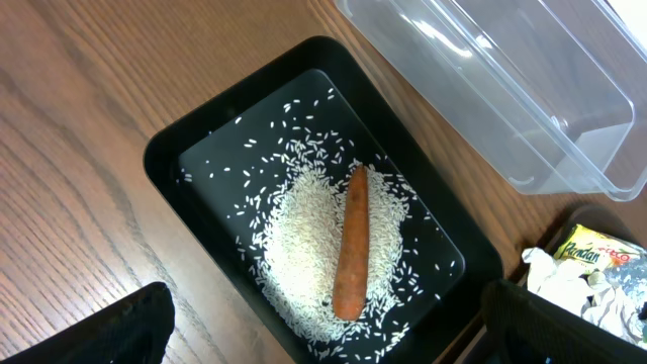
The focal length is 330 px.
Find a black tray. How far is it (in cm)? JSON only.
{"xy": [317, 67], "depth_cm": 30.3}
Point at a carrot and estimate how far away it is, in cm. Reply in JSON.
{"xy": [349, 293], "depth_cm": 26.2}
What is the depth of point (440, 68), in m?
0.280
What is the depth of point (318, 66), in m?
0.303
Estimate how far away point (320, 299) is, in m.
0.282
